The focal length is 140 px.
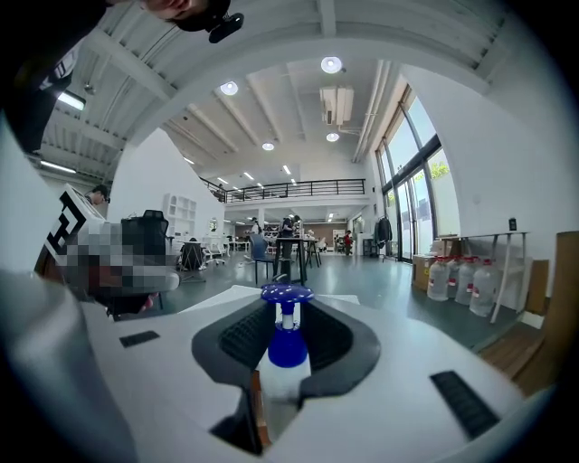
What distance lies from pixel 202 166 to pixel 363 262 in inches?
414.52

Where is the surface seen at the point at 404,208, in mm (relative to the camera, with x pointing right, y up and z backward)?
(3294, 587, -3235)

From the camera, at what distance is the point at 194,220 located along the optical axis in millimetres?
3782

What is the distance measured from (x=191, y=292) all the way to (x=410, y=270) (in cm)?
411.1

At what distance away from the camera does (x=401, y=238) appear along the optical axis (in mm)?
3465

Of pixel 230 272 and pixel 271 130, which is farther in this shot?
pixel 271 130

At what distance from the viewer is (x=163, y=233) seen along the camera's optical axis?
1761 mm

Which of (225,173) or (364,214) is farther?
(225,173)

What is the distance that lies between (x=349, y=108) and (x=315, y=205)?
4096mm

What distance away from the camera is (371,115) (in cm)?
320.5

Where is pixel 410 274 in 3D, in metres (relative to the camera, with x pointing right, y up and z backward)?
(2.427, -0.929, -2.161)

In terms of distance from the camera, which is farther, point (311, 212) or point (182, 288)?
point (311, 212)

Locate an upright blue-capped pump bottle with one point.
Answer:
(288, 348)

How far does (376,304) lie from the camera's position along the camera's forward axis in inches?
51.12

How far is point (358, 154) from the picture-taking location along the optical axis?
17.355ft

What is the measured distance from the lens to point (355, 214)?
6.19m

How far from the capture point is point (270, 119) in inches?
196.44

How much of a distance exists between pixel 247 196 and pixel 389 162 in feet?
21.78
